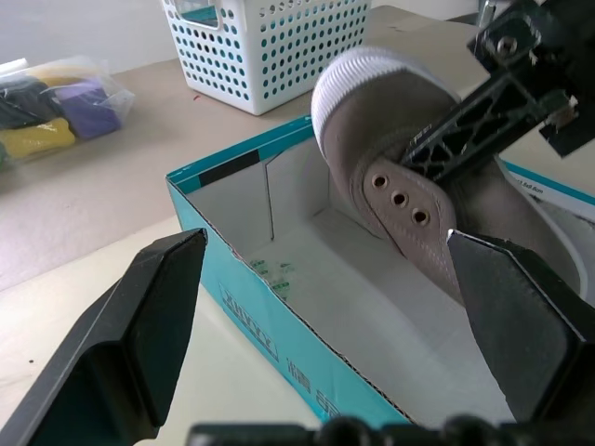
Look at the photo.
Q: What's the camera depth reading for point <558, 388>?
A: 6.3 centimeters
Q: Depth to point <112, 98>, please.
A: 39.1 centimeters
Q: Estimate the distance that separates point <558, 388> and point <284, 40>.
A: 39.3 centimeters
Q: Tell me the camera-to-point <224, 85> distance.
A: 41.8 centimeters
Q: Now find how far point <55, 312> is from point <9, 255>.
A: 8.1 centimeters
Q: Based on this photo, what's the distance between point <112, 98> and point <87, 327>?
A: 39.8 centimeters
